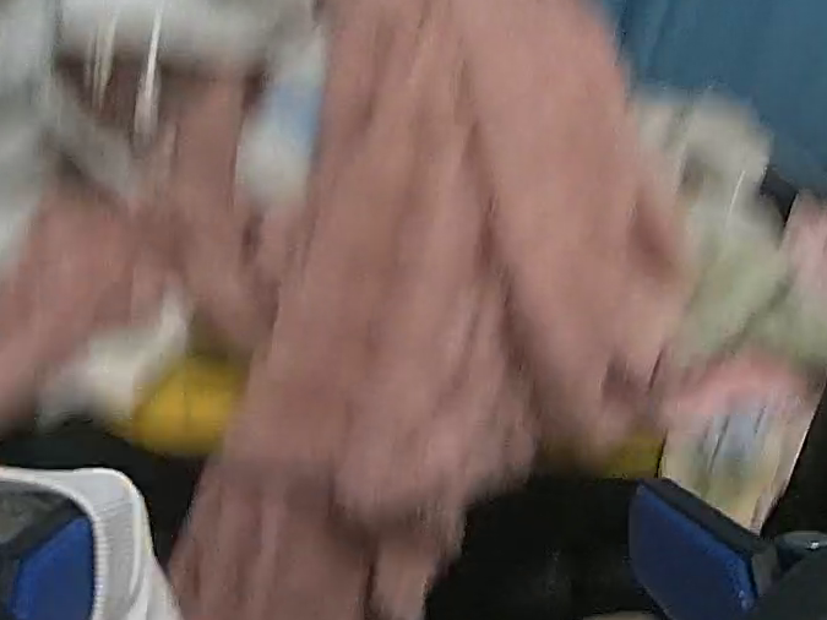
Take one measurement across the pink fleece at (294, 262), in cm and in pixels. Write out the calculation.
Real size ≈ 44.7 cm
Endpoints: (162, 141), (524, 471)
Size in the image = √((524 - 162)² + (471 - 141)²) = 490 px
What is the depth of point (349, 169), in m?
0.720
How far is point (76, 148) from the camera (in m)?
0.781
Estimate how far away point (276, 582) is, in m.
0.738
